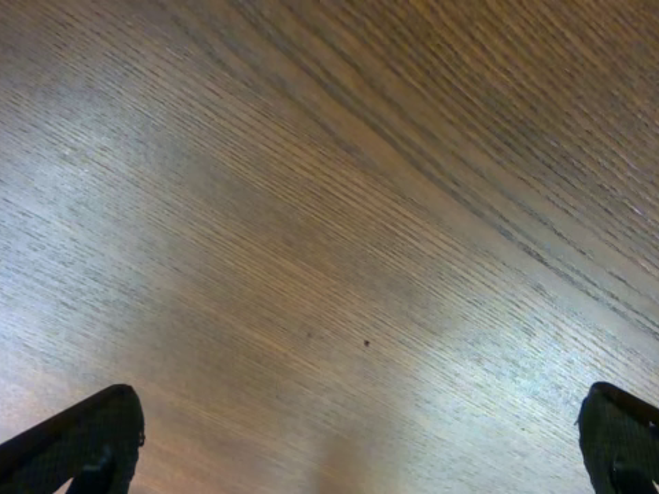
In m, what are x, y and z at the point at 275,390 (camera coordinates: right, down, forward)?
(-0.027, 0.074, 0.232)

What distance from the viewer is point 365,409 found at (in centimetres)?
22.4

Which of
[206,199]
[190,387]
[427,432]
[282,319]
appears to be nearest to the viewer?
[206,199]

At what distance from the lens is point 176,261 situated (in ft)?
0.653

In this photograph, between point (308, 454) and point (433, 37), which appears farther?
point (308, 454)

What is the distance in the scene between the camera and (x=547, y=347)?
0.586 feet

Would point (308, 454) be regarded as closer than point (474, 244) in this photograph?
No

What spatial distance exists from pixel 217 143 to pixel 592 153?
5.00 inches

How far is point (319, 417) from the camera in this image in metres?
0.236

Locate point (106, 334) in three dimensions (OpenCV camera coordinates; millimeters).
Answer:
(-113, 45, 237)

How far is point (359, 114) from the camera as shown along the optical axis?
146 mm

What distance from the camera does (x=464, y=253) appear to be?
164 mm

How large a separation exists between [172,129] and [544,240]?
0.459 ft

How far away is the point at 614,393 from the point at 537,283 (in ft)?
0.287

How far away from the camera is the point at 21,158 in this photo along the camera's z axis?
18.8 cm

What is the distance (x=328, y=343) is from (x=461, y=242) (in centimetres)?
8.0

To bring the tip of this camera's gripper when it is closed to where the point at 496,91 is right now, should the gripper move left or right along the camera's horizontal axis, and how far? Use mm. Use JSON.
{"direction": "right", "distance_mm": 44}

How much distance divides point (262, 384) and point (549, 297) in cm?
14.5

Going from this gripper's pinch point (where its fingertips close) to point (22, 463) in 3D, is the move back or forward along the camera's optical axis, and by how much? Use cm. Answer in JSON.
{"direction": "back", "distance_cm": 2.8}

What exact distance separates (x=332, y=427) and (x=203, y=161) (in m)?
0.153

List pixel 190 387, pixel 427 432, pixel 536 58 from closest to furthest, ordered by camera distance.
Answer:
pixel 536 58 < pixel 427 432 < pixel 190 387

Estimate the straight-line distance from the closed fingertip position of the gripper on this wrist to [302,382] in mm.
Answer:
135

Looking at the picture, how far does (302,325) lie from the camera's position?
0.203 metres

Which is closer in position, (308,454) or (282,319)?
(282,319)

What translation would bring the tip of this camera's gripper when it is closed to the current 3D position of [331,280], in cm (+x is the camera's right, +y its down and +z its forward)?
(-0.6, -2.0, 9.1)

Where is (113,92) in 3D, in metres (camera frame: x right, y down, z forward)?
(-0.076, -0.054, 0.163)

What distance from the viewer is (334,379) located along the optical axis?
21.7 cm
